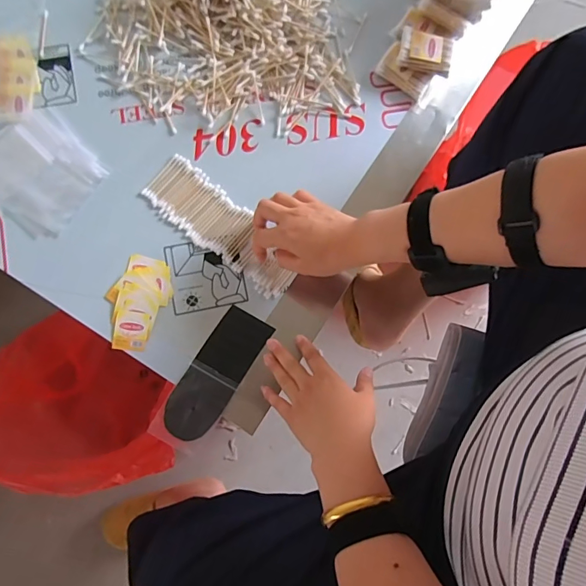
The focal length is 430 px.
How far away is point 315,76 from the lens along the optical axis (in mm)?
614

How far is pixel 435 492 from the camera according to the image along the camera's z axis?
0.45 meters

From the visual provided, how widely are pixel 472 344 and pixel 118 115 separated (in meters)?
0.56

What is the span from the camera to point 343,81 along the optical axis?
618 mm

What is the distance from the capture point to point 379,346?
27.73 inches

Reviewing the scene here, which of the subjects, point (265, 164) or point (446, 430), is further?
point (265, 164)

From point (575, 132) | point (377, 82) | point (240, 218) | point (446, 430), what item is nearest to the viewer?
point (575, 132)

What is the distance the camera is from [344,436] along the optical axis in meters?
0.38

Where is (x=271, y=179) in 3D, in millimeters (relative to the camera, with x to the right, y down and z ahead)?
(-29, -150, 586)

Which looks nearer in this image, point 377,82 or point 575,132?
point 575,132

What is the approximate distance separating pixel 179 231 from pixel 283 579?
0.41 meters

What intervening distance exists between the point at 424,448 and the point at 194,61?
0.59m

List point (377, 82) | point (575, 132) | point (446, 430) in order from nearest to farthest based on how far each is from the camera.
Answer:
point (575, 132)
point (446, 430)
point (377, 82)

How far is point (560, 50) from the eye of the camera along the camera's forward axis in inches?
17.45

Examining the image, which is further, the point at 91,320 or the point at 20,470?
the point at 20,470

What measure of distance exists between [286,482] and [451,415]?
51.0 cm

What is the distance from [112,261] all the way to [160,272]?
6.4cm

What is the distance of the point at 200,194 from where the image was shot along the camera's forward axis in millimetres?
570

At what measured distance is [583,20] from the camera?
1304 mm

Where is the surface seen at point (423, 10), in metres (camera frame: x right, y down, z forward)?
(0.178, -0.383, 0.618)

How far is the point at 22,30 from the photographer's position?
622 millimetres

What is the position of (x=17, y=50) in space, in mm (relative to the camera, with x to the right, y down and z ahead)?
(-374, -327, 611)

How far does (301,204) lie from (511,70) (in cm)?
63.3
